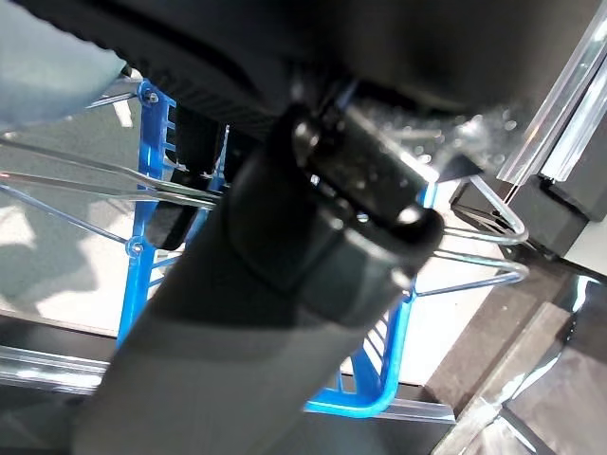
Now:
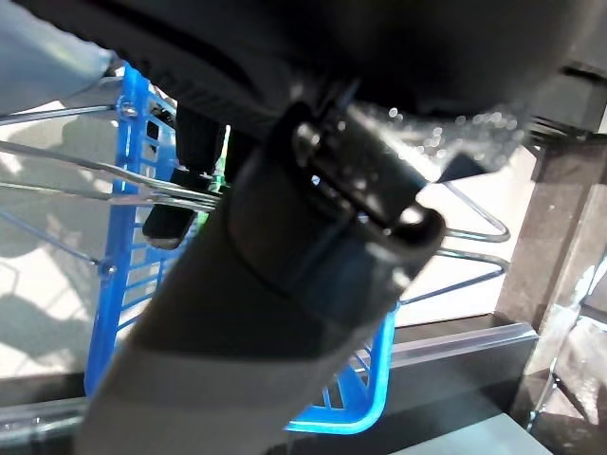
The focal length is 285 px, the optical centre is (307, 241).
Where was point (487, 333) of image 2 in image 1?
[411, 404]
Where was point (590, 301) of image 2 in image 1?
[511, 405]
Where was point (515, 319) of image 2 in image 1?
[440, 400]
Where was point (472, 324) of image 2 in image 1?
[402, 392]
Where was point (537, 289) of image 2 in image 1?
[468, 378]
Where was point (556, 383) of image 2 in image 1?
out of view
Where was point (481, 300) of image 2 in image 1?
[416, 370]
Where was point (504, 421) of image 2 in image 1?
out of view
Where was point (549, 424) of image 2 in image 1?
out of view
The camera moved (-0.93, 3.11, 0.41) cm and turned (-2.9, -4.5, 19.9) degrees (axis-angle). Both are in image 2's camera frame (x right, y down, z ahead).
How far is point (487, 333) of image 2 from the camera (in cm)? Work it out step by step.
In image 1: (411, 404)
Lens distortion: small
Without the rotation = (411, 404) rotated by (2.9, 4.5, -19.9) degrees = (482, 342)
Shift in y = 342 − 333 = 9 px, too small to triangulate
Depth by eye ≈ 80.8 cm
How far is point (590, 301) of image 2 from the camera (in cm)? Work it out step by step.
In image 1: (511, 405)
Lens distortion: small
Without the rotation = (511, 405) rotated by (2.9, 4.5, -19.9) degrees = (586, 311)
Shift in y = 311 − 301 = 10 px
Pixels from centre = 311 − 241 = 70 px
Depth = (focal length × move down − pixels from centre × move ahead) / shift = (285 × 3.11 − 70 × 0.41) / 10 = (886.35 − 28.7) / 10 = 857.65 / 10 = 85.8 cm
